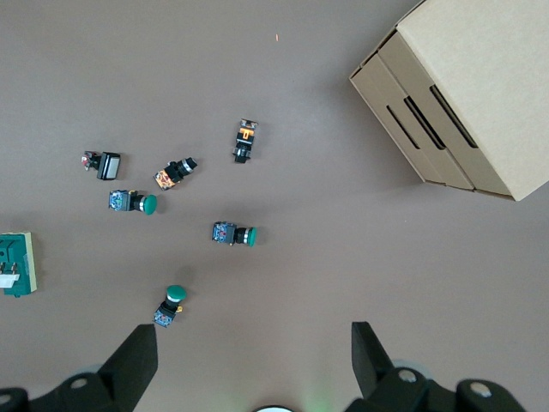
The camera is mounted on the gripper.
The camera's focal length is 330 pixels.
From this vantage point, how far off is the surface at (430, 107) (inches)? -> Looks like 16.0 inches.
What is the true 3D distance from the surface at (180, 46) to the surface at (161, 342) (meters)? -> Estimated: 0.577 meters.
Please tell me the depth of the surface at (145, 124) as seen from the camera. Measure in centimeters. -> It's roughly 61.0 centimeters from the lens.
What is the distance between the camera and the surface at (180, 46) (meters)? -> 0.589 meters.
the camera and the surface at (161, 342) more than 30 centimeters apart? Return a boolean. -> True
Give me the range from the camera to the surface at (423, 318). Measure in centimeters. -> The camera is 66.8 centimeters from the surface at (423, 318).
